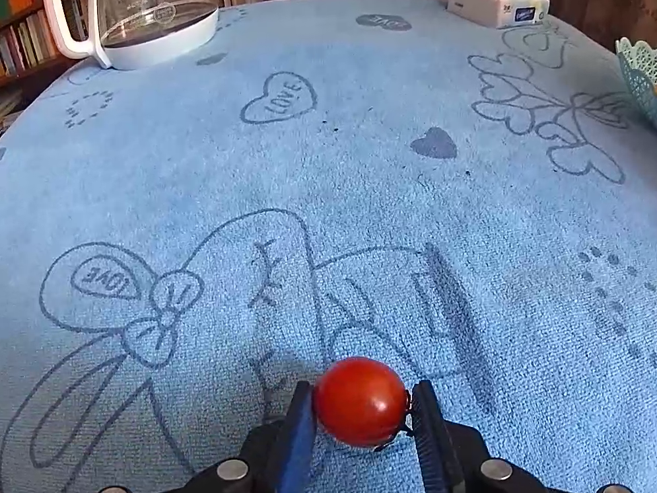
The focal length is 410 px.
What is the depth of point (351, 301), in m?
0.17
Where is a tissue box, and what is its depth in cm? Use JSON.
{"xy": [501, 6], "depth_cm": 40.5}
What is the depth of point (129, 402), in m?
0.14
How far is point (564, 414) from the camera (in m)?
0.14
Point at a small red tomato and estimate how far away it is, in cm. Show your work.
Position in the image: (358, 400)
Endpoints: (322, 376), (399, 427)
Size in the image = √((399 - 322)² + (427 - 376)²) = 92 px
Physical size ≈ 2.7 cm
Depth = focal length × physical size / size in the image = 410 × 2.7 / 92 = 12.0 cm
